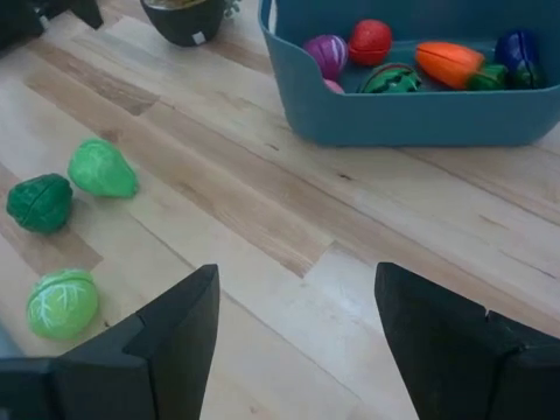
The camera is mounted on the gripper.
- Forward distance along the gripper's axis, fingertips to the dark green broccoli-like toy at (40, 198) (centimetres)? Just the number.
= 20.7
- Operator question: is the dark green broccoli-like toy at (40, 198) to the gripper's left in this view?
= Yes.
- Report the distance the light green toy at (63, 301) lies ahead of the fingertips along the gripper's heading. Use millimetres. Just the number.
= 128
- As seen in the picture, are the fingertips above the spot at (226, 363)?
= Yes.
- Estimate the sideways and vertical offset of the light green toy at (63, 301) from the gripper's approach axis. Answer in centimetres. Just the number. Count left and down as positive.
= 15.0, 9.5
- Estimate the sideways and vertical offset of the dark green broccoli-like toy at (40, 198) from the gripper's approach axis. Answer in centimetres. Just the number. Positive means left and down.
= 20.0, 4.6
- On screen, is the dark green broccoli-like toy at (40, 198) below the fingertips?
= No.
